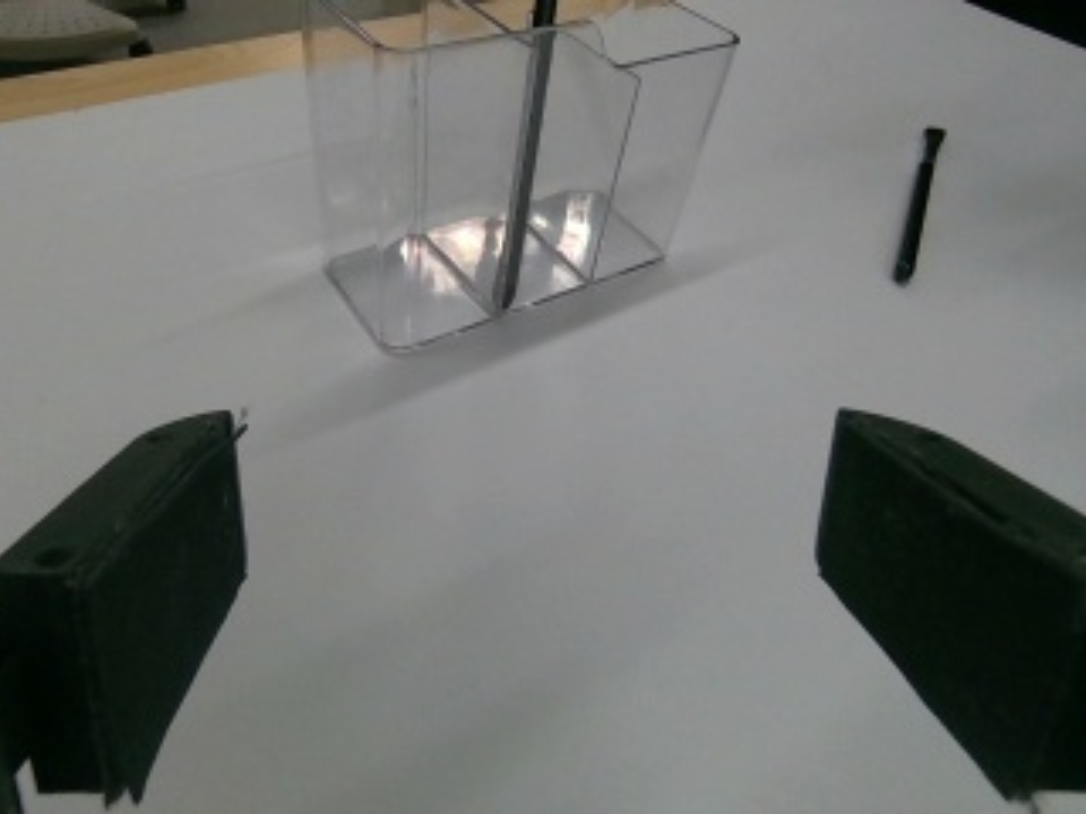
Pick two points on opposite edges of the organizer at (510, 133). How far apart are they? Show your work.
Physical size ≈ 13.0 cm
Edges: (320, 176), (690, 176)
Size in pixels = 690 − 320 = 370 px
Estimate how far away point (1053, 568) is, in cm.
6.3
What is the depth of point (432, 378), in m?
0.242
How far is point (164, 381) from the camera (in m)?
0.234
